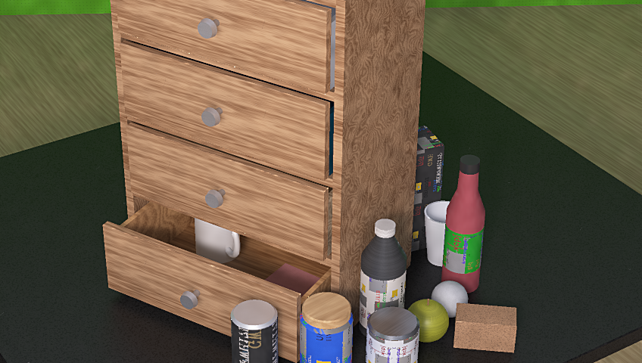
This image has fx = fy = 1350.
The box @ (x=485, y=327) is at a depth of 6.5 ft.
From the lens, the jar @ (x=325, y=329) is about 6.1 ft away.
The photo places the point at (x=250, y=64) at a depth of 6.0 ft.
